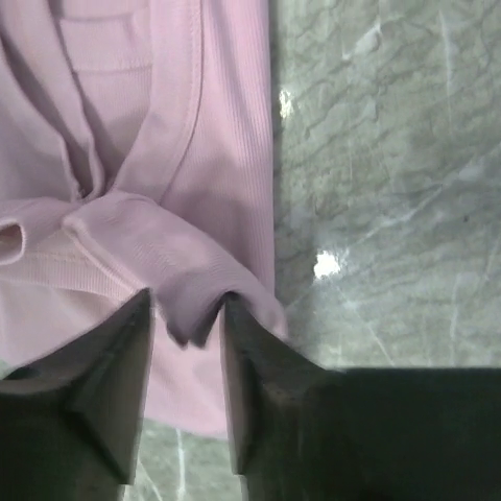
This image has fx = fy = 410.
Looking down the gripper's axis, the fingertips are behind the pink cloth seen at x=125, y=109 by 11 cm.
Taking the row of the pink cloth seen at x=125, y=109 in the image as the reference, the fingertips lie below it.
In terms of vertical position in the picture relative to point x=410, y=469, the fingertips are further up.
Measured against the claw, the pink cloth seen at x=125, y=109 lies left.
